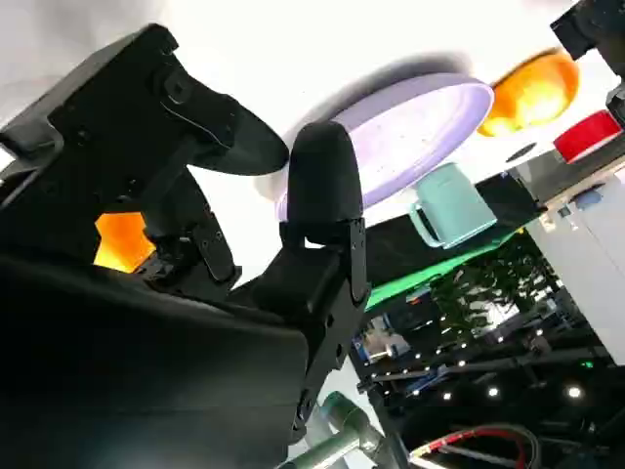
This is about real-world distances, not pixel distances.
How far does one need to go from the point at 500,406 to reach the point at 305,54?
410.2 centimetres

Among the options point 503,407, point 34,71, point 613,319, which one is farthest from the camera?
point 503,407

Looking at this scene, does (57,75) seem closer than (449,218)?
Yes

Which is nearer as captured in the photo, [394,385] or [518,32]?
[518,32]

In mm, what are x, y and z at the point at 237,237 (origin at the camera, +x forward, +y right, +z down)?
(388, -76, -1)

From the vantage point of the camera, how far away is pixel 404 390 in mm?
4060

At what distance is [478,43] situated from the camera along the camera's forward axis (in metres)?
0.263

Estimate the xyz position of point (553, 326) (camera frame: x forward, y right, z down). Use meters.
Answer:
(3.343, 2.119, 0.781)

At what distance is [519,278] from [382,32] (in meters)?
3.829

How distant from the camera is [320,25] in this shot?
0.582 ft

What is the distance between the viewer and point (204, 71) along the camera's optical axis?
17.0cm

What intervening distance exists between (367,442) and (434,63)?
4.784ft

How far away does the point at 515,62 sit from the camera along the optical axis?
1.045 ft

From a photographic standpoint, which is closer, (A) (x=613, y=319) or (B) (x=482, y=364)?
(A) (x=613, y=319)

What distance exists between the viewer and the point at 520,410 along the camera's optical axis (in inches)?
134.11

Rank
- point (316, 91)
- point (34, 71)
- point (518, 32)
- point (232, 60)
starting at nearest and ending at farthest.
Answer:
point (34, 71)
point (232, 60)
point (316, 91)
point (518, 32)

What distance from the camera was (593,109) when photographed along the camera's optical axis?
618 millimetres

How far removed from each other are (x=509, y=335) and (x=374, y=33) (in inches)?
155.26

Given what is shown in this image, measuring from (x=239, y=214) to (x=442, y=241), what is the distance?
28.6 cm

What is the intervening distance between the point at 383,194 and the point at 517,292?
3.651 metres

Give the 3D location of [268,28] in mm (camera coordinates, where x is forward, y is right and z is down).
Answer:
(165, -19, -91)

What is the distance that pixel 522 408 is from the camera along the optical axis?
3394mm

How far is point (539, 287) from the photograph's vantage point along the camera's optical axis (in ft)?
11.236
